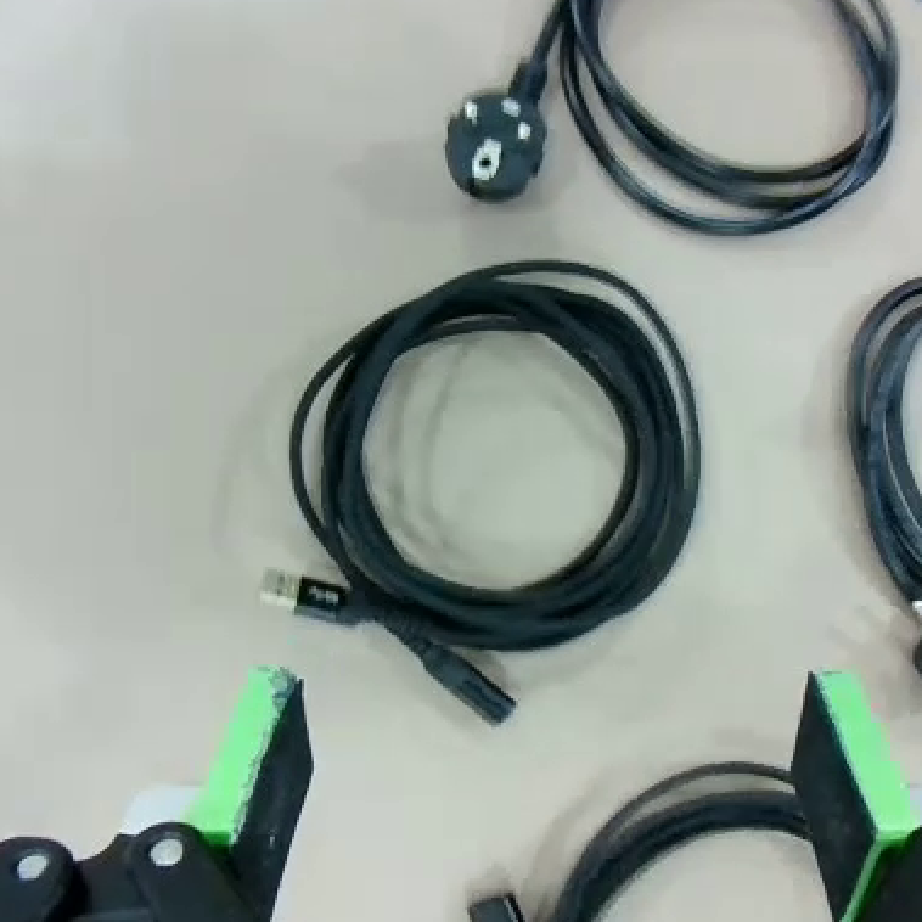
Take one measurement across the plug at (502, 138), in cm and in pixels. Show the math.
Physical size ≈ 3.4 cm
Opposite edges: (446, 138), (543, 138)
Size in the image = 543 - 446 = 97 px
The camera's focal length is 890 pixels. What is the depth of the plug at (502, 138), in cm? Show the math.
Distance from the camera = focal length × physical size / size in the image = 890 × 3.4 / 97 = 31.2 cm
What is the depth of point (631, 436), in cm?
31.7
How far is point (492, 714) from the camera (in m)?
0.294
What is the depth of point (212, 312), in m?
0.313
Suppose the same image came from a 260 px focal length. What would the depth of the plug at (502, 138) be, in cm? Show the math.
Distance from the camera = focal length × physical size / size in the image = 260 × 3.4 / 97 = 9.1 cm
